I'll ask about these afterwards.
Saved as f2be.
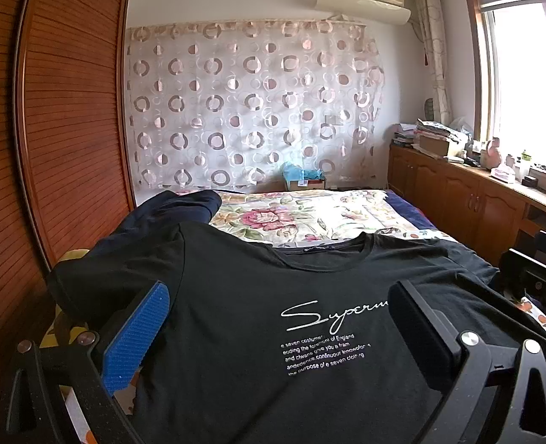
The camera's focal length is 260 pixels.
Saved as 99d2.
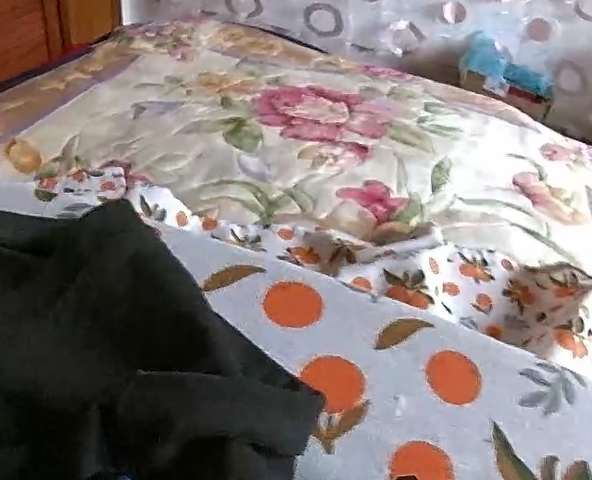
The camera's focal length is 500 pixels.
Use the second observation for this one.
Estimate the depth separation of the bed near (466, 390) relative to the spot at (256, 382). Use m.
0.02 meters
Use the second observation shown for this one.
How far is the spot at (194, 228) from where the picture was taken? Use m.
0.60 meters
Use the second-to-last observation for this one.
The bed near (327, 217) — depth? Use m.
1.24 meters
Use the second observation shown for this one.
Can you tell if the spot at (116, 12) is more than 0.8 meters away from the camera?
Yes
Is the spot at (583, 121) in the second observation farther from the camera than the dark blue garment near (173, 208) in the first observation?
Yes
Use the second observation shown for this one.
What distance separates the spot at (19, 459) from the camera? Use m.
0.10 meters
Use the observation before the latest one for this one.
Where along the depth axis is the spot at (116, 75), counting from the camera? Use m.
0.91 meters
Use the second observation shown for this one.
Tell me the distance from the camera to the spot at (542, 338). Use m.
0.46 meters
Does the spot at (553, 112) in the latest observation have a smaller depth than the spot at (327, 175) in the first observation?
Yes
